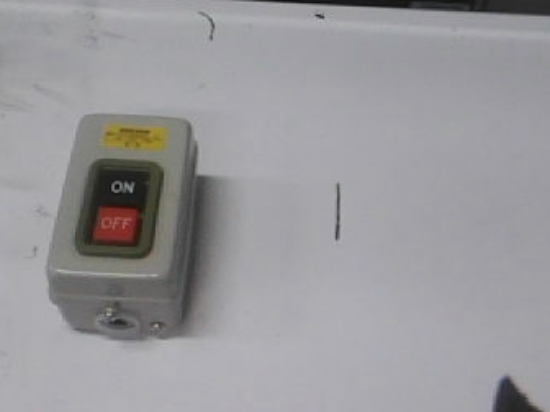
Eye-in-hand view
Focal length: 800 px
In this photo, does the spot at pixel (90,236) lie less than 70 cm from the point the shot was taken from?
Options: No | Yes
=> Yes
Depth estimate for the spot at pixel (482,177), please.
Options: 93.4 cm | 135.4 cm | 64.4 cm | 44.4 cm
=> 44.4 cm
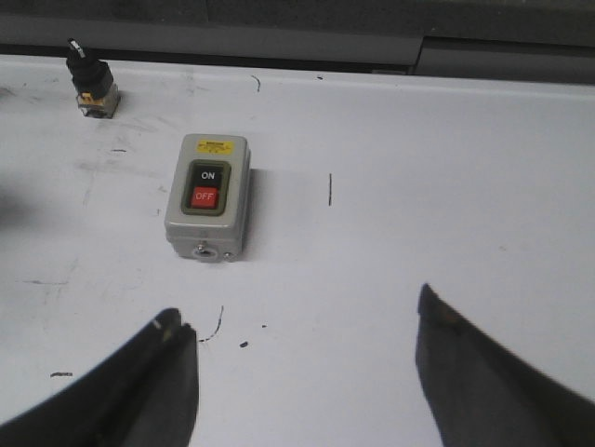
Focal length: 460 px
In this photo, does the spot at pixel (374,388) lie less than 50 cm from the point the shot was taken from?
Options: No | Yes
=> Yes
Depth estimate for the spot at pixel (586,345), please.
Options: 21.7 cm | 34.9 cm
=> 34.9 cm
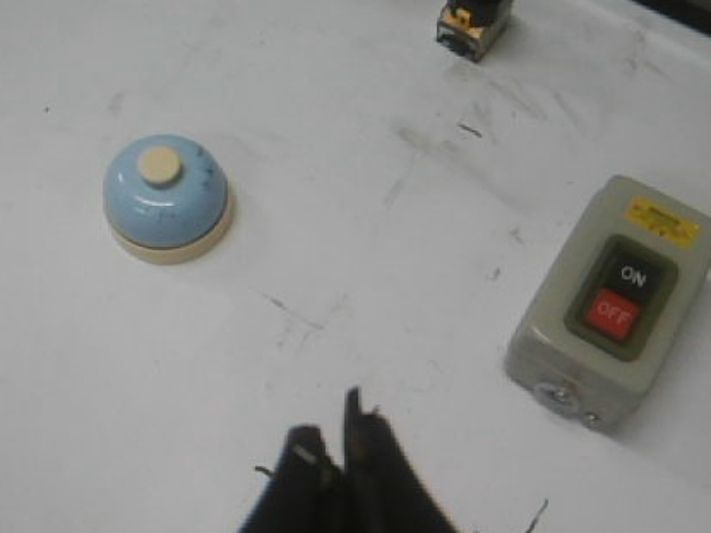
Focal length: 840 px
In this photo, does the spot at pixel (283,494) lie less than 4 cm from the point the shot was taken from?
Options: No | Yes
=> No
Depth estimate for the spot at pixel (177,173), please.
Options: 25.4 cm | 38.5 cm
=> 38.5 cm
